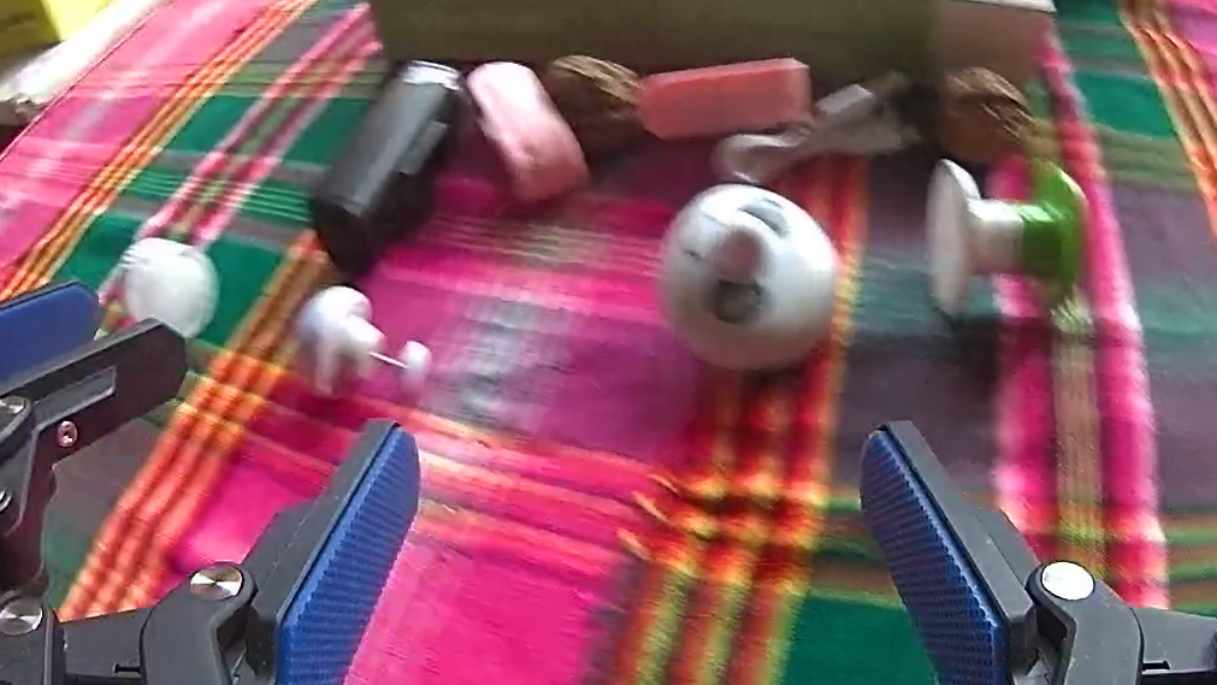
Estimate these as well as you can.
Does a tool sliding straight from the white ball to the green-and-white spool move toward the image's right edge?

yes

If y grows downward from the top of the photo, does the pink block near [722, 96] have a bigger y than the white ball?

no

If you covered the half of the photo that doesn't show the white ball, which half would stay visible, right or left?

left

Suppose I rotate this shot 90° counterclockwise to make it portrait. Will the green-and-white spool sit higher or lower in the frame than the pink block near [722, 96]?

higher

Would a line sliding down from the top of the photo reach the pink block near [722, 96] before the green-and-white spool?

yes

